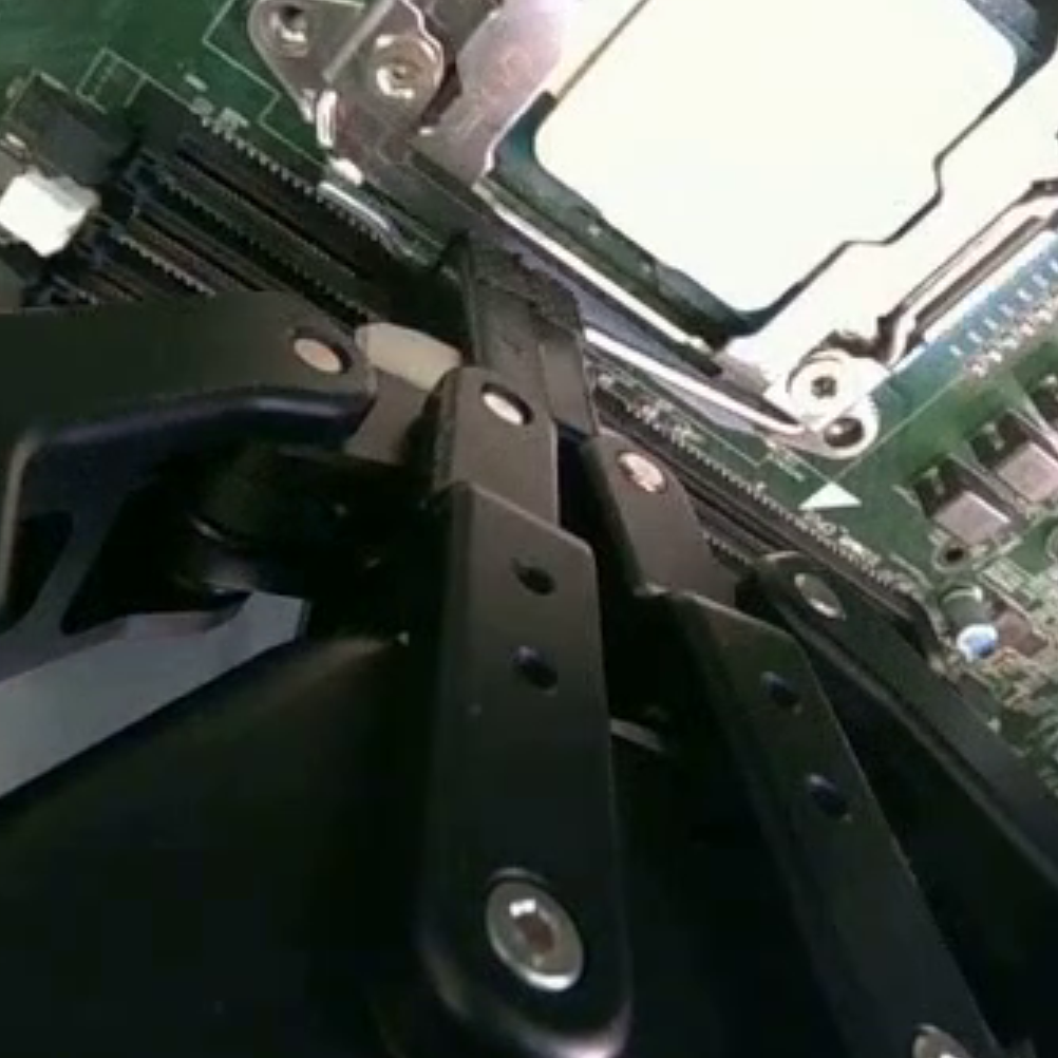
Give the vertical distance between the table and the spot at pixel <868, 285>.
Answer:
0.0 centimeters.
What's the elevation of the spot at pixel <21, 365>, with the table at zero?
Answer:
5.5 centimeters.
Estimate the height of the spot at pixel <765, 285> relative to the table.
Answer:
0.0 centimeters.
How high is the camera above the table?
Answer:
13.8 centimeters.
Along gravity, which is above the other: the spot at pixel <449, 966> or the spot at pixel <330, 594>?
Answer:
The spot at pixel <449, 966>.
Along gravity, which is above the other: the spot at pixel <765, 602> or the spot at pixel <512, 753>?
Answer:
The spot at pixel <512, 753>.
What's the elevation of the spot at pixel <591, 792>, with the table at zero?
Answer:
8.6 centimeters.
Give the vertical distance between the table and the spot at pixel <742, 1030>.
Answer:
9.6 centimeters.
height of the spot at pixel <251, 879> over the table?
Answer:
9.3 centimeters.
